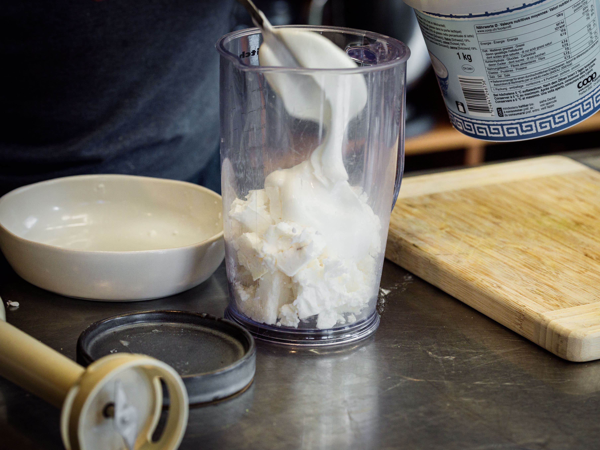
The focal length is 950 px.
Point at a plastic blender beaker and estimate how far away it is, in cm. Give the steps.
Pixel: (288, 191)
Edge pixels: (300, 342), (319, 28)
Span in pixels = √((319 - 300)² + (342 - 28)²) = 315 px
True span ≈ 19.1 cm
Distance from the camera = focal length × true span / span in pixels = 950 × 19.1 / 315 = 57.6 cm
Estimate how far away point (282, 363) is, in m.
0.576
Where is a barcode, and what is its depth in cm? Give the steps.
Pixel: (476, 96)
Edge pixels: (464, 76), (486, 115)
Span in pixels = √((486 - 464)² + (115 - 76)²) = 45 px
True span ≈ 3.0 cm
Distance from the camera = focal length × true span / span in pixels = 950 × 3.0 / 45 = 63.3 cm
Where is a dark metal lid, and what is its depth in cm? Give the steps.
Pixel: (179, 347)
Edge pixels: (85, 329), (254, 365)
Span in pixels = √((254 - 85)² + (365 - 329)²) = 173 px
True span ≈ 10.2 cm
Distance from the camera = focal length × true span / span in pixels = 950 × 10.2 / 173 = 56.0 cm
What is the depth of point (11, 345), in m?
0.495
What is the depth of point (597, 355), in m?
0.591
